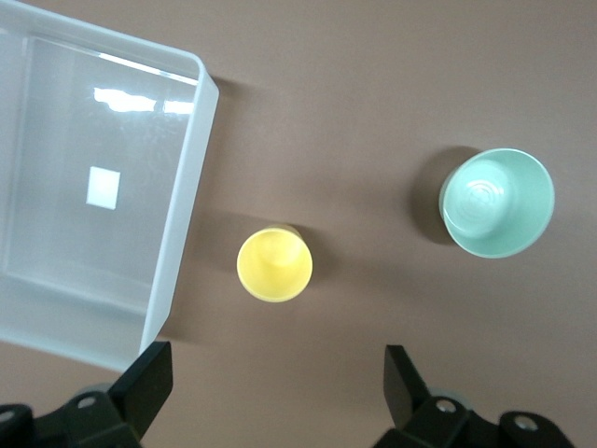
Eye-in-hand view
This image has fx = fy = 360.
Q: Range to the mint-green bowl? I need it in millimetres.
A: 431 millimetres
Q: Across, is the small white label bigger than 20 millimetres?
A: yes
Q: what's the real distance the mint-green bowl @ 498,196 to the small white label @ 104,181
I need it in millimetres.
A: 473 millimetres
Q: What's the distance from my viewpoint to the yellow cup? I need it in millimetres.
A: 449 millimetres
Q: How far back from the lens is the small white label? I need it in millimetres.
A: 432 millimetres
